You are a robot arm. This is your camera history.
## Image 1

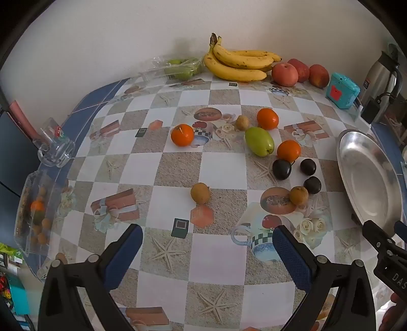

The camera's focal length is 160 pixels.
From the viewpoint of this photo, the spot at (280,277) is 14.6 cm away.
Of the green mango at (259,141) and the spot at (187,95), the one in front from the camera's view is the green mango at (259,141).
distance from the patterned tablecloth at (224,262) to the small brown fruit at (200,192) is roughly 8.9 cm
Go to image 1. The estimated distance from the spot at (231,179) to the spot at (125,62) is 57.9 cm.
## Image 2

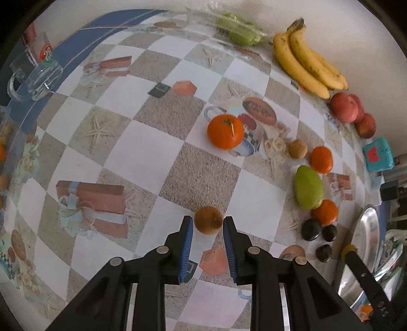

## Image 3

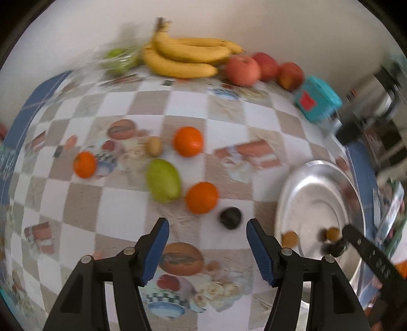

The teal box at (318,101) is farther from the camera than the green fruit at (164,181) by 7.7 cm.
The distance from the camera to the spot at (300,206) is 20.1 cm.
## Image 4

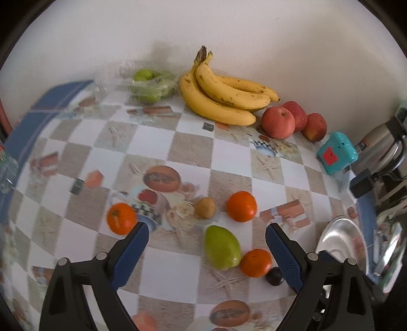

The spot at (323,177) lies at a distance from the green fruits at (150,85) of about 41.5 cm.
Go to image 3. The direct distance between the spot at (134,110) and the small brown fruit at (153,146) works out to 10.1 cm.
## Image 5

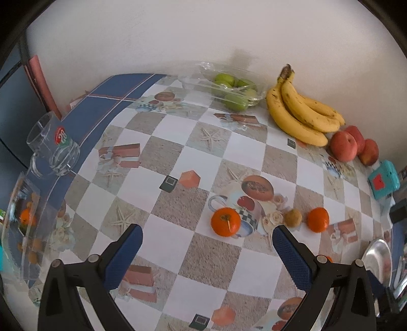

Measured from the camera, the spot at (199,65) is 32.5 cm away.
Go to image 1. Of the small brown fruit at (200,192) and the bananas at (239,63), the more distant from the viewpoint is the bananas.
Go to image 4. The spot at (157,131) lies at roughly 24.5 cm from the camera.
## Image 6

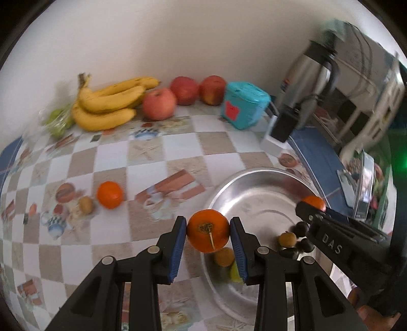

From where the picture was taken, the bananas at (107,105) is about 24.3 cm away.
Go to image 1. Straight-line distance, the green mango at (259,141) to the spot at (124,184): 21.6 cm.
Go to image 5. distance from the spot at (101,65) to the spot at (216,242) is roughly 72.6 cm
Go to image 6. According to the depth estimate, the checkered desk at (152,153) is 25.9 cm from the camera.
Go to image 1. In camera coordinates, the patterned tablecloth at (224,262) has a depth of 16.4 cm.
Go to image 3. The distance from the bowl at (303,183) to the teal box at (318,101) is 18.6 cm.
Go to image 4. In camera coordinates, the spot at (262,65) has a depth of 29.0 cm.
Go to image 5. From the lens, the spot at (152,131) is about 26.7 cm away.
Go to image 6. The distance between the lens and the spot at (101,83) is 29.3 cm.
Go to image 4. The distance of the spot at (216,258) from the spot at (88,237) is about 16.1 cm.
